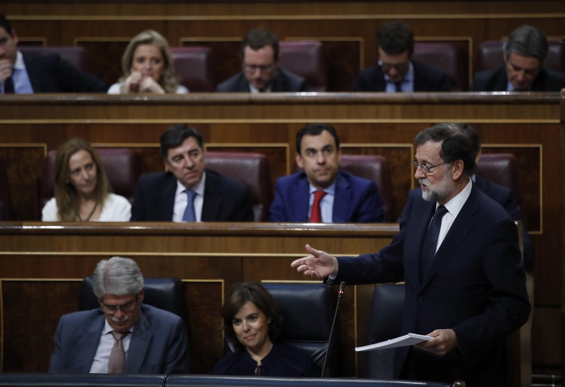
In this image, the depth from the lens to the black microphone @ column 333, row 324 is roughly 4239 millimeters.
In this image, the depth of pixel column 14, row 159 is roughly 6330 millimeters.
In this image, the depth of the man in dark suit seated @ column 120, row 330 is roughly 4907 millimeters.
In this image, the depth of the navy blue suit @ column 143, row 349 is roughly 4865 millimeters.
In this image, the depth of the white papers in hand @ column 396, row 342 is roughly 3945 millimeters.
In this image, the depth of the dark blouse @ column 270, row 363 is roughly 4812 millimeters.
